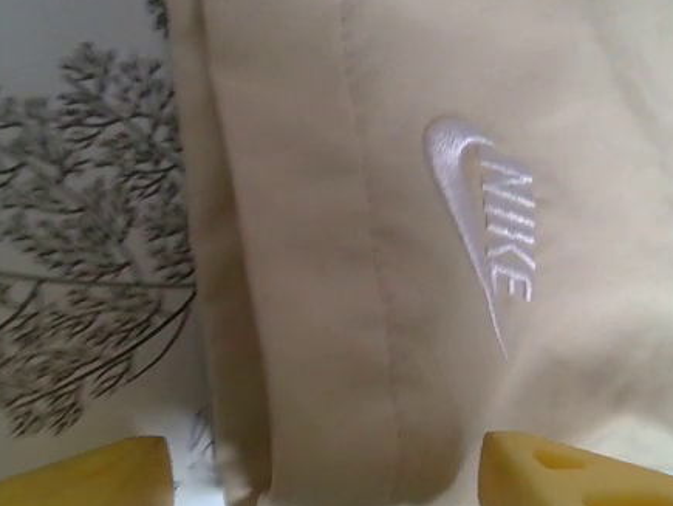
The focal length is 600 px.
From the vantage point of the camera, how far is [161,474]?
0.285 feet

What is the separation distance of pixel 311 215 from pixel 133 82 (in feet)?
0.11

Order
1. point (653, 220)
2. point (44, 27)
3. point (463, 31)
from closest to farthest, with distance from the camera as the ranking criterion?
point (44, 27), point (463, 31), point (653, 220)

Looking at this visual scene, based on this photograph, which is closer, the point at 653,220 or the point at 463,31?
the point at 463,31

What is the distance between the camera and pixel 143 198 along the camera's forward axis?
0.09 metres

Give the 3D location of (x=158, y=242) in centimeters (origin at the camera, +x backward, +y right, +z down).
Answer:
(-9.2, -2.8, -0.2)

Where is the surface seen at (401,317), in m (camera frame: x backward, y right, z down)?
(-0.108, 0.011, 0.011)

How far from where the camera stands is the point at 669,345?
135 mm

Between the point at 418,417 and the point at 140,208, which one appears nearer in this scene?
the point at 140,208

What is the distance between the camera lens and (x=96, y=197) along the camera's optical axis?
0.09m

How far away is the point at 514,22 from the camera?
0.10 m

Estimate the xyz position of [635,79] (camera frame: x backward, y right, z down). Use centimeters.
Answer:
(-11.9, 5.9, -3.4)

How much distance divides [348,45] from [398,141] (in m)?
0.02

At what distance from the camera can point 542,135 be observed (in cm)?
11.4

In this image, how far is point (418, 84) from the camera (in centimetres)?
10.2

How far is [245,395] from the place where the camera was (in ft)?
0.34

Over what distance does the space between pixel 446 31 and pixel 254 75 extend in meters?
0.03

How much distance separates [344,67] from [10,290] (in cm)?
6.1

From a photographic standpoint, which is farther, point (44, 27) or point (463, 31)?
point (463, 31)

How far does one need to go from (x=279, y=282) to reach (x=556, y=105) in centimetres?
6.2

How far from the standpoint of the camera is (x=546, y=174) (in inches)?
4.59

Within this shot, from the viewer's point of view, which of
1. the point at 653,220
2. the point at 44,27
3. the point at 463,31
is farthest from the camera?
the point at 653,220

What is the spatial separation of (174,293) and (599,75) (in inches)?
3.48
